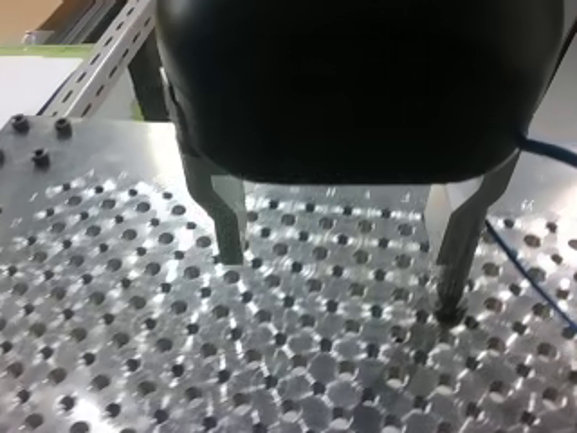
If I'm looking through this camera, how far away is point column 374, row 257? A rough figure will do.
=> Its depth is about 0.26 m.
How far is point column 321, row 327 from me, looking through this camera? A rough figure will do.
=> 0.24 m.
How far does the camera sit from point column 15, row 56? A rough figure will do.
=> About 0.89 m.
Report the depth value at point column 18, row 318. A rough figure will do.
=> Maybe 0.25 m.
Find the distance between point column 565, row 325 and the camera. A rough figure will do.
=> Depth: 0.23 m.
